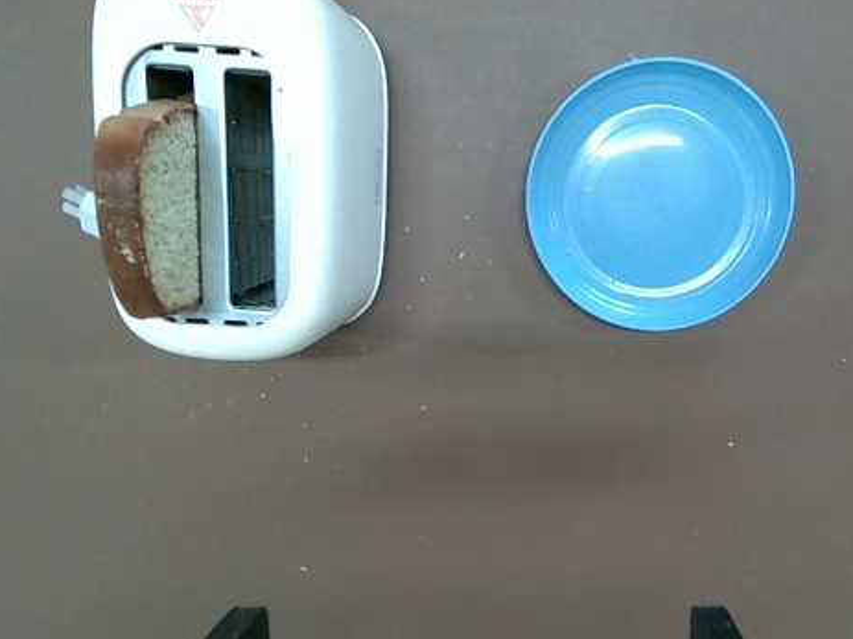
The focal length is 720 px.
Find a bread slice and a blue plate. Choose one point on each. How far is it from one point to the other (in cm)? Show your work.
Bread slice: at (146, 146), depth ≈ 32.5 cm
Blue plate: at (662, 174), depth ≈ 53.6 cm
Gap in the image plane ≈ 27.9 cm
Depth gap = 53.6 - 32.5 = 21.1 cm
Straight-line distance = sqrt(gap in the image plane^2 + depth gap^2) = sqrt(27.9^2 + 21.1^2) = 35.0 cm
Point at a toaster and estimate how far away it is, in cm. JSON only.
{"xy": [223, 26], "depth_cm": 36.7}
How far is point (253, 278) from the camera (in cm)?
43.7
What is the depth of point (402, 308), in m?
0.564
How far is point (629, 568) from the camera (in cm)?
61.6
